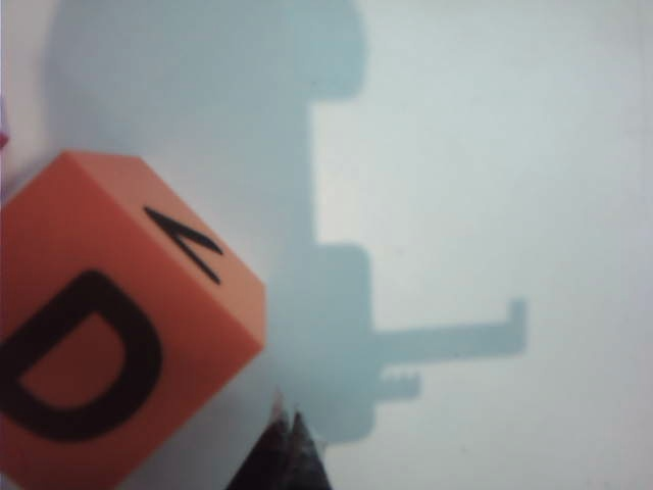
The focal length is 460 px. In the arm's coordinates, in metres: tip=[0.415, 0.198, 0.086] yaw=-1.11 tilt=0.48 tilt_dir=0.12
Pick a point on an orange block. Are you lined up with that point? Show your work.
Orange block: pixel (113, 357)
Going straight down, the gripper lands at: (278, 342)
Offset right in the image: about -0.034 m
Offset up in the image: about 0.016 m, ignoring height (the point only appears below the landing spot because of the viewpoint)
Image right, in the arm's axes = (cos(yaw), sin(yaw)) = (cos(-1.11), sin(-1.11)) = (0.445, -0.896)
Image up, in the arm's axes = (-sin(yaw), cos(yaw)) = (0.896, 0.445)
Move = offset right * image right + offset up * image up = -0.034 * (0.445, -0.896) + 0.016 * (0.896, 0.445) = (-0.001, 0.038) m
New position = tip + move = (0.415, 0.198) + (-0.001, 0.038) = (0.414, 0.236) m
Distance to move = sqrt((-0.001)^2 + 0.038^2) = 0.038 m
Lined up (within 0.02 m)? 0.038 >= 0.02, so no
